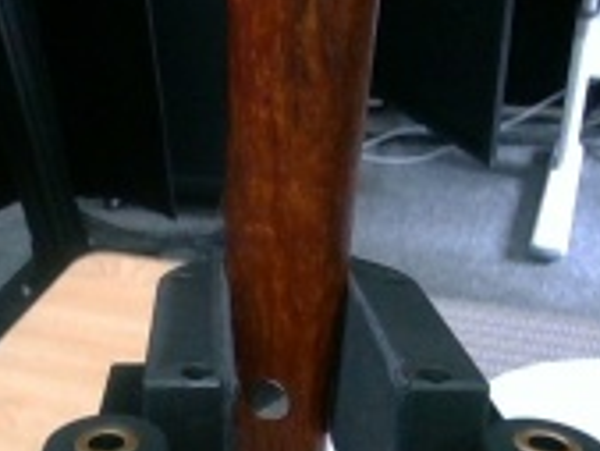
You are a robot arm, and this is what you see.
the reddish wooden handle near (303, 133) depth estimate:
7.9 centimeters
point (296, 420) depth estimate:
9.0 centimeters
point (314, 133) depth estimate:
7.9 centimeters
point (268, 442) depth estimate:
9.0 centimeters
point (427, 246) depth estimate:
170.3 centimeters
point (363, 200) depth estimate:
189.3 centimeters
